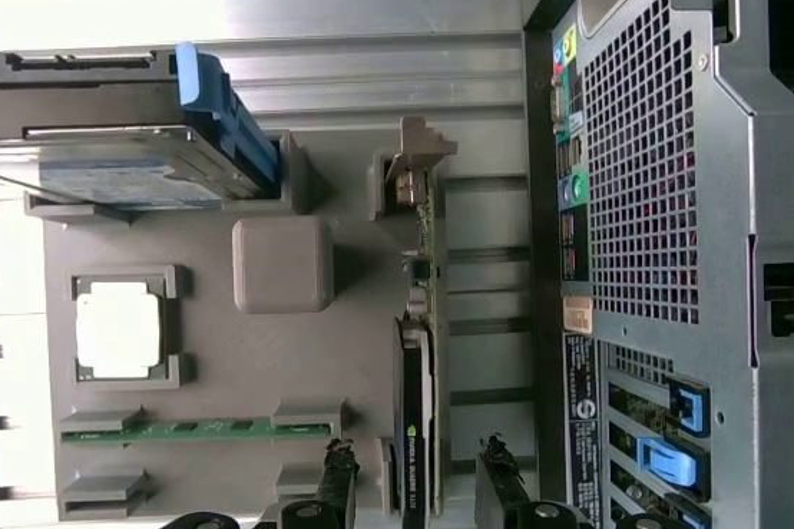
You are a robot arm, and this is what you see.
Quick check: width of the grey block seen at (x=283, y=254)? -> ~0.030 m
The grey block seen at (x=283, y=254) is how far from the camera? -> ~0.168 m
